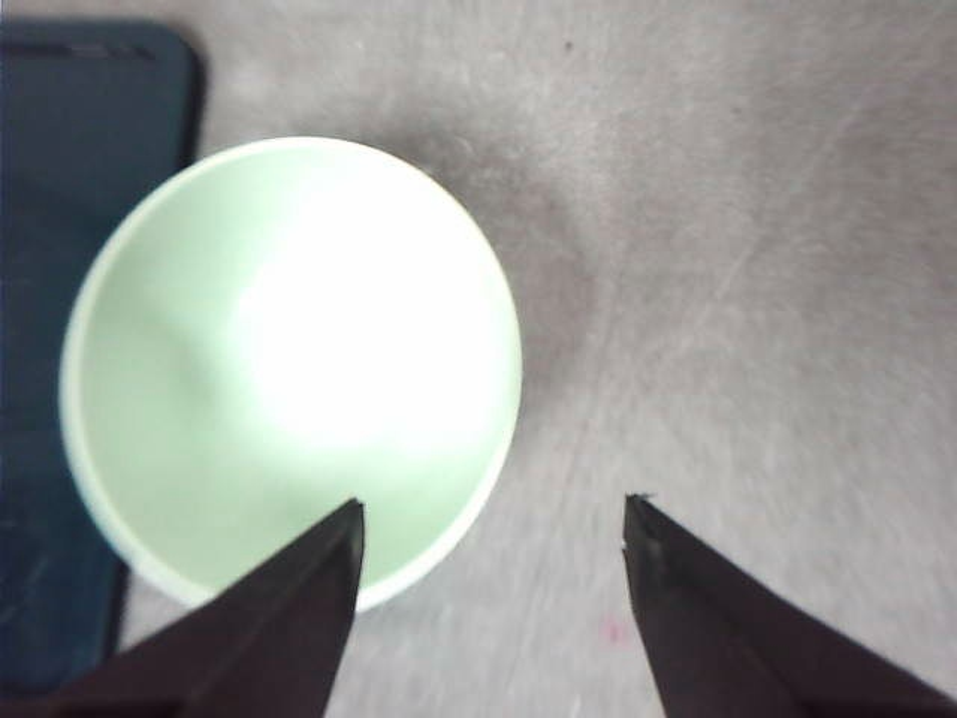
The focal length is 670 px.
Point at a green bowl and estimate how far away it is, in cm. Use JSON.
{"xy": [292, 367], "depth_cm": 25.2}
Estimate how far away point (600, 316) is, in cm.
23.6
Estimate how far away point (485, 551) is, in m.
0.235
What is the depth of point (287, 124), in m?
0.260
